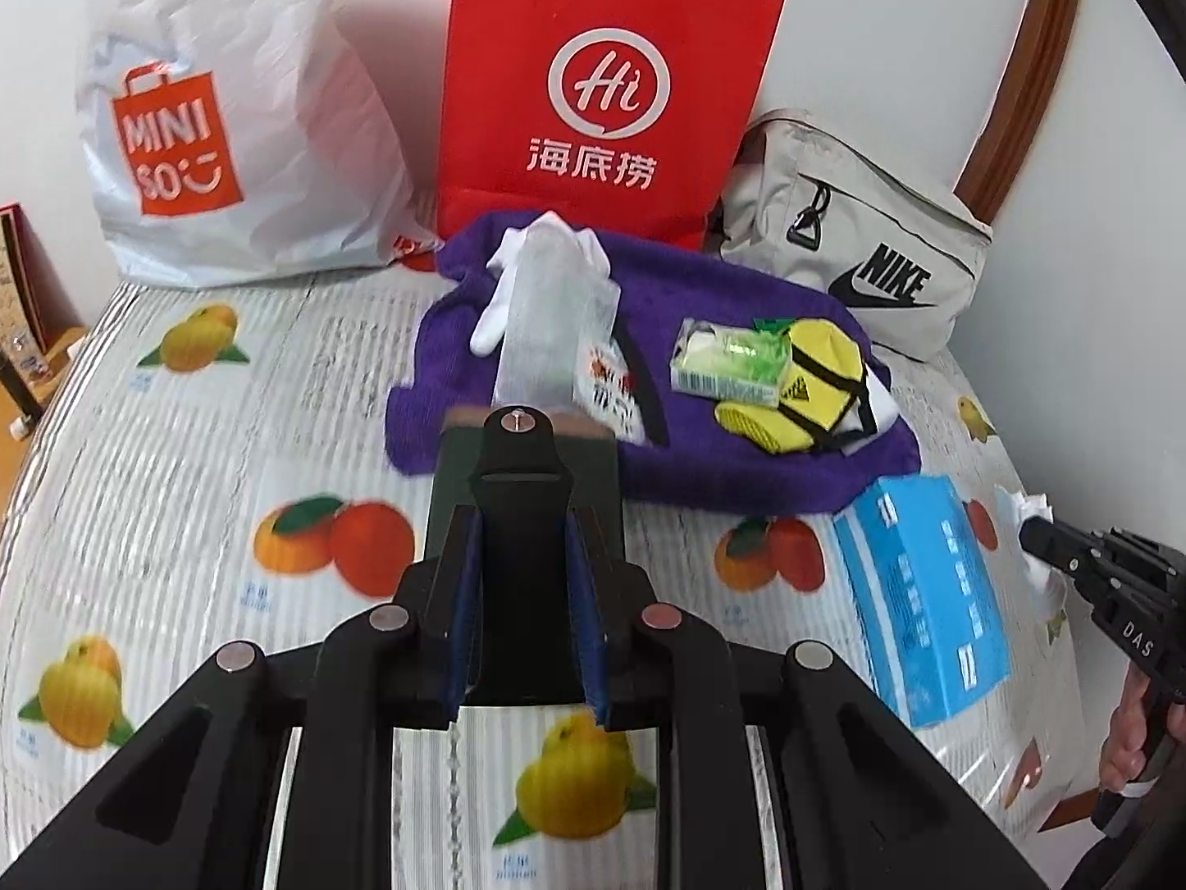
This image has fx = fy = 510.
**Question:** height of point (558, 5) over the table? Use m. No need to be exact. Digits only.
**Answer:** 0.21

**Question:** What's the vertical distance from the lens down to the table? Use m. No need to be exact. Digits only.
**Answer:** 0.24

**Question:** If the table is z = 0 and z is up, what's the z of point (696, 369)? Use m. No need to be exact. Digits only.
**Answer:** 0.03

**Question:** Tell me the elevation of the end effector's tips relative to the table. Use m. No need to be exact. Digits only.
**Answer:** 0.12

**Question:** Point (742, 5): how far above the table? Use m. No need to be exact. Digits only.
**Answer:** 0.24

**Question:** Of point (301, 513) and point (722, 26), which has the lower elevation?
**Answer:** point (301, 513)

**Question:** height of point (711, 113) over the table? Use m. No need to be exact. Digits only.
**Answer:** 0.15

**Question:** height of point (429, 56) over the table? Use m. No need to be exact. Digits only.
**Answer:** 0.13

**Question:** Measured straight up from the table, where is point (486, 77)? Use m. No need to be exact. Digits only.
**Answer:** 0.14

